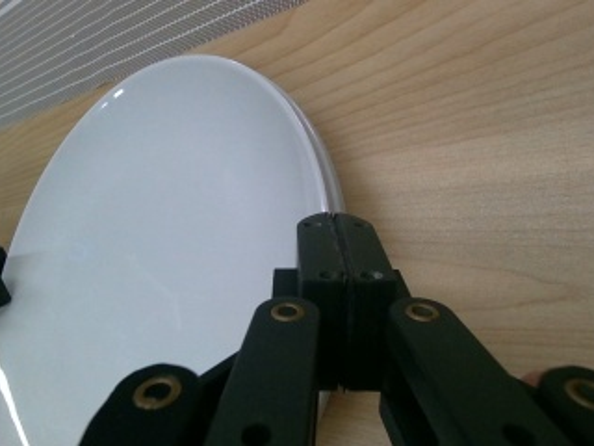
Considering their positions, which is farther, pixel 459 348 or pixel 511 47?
pixel 511 47

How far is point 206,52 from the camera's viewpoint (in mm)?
220

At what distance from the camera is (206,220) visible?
0.575ft

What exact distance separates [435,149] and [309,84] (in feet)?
0.219

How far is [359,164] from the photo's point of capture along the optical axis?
153 millimetres

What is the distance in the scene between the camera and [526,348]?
0.111 m

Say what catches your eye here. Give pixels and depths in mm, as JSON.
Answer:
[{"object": "plate", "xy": [164, 231], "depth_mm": 189}]

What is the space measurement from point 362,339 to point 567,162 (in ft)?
0.286

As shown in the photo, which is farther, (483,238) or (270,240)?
(270,240)

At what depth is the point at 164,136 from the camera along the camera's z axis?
19.6 centimetres

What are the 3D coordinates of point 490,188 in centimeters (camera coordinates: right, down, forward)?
(6.1, -1.1, 12.6)

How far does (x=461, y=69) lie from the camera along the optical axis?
0.462 feet

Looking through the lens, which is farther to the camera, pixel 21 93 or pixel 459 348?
pixel 21 93

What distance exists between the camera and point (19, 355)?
20.5 centimetres

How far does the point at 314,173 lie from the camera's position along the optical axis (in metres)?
0.118

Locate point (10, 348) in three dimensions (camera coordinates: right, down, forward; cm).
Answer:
(-14.9, 6.5, 20.8)

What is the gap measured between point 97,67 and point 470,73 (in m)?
0.256

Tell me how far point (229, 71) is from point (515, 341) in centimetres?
14.0
